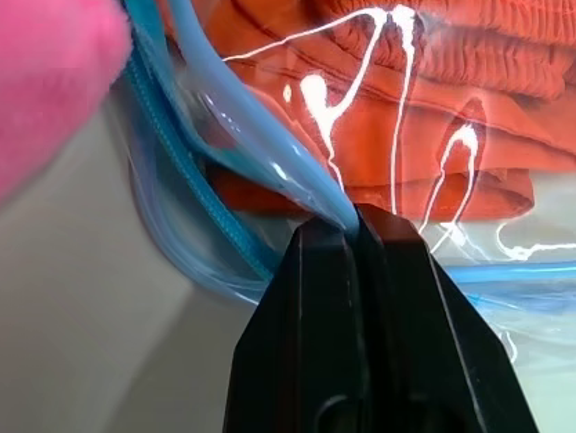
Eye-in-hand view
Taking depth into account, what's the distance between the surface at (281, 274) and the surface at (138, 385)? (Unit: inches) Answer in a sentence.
The distance separating the surface at (281, 274) and the surface at (138, 385) is roughly 1.3 inches.
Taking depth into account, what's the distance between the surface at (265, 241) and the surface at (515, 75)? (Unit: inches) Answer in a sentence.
The distance separating the surface at (265, 241) and the surface at (515, 75) is roughly 2.5 inches.
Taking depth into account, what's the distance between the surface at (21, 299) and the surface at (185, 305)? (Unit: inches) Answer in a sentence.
The distance separating the surface at (21, 299) and the surface at (185, 305) is roughly 1.0 inches.
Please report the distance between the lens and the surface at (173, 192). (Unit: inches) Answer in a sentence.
The range from the camera to the surface at (173, 192) is 3.8 inches.
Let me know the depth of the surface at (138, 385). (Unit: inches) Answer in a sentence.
From where the picture was taken, the surface at (138, 385) is about 3.5 inches away.
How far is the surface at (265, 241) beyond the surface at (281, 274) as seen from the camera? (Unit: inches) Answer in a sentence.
The depth gap between the surface at (281, 274) and the farther surface at (265, 241) is 0.9 inches.
